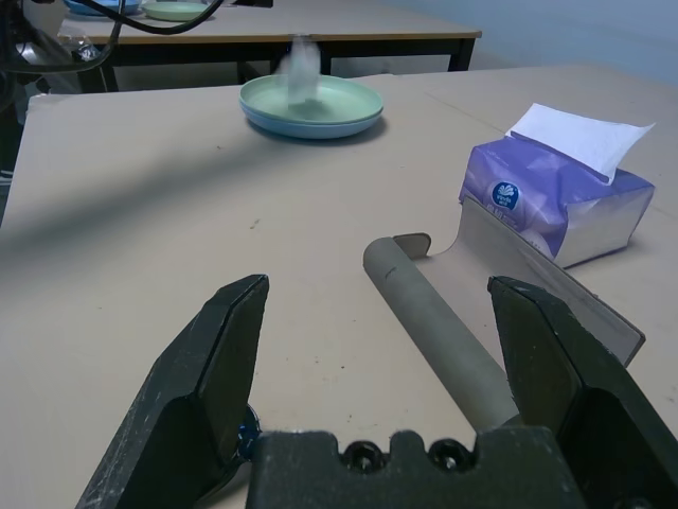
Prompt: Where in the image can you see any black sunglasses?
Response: not in this picture

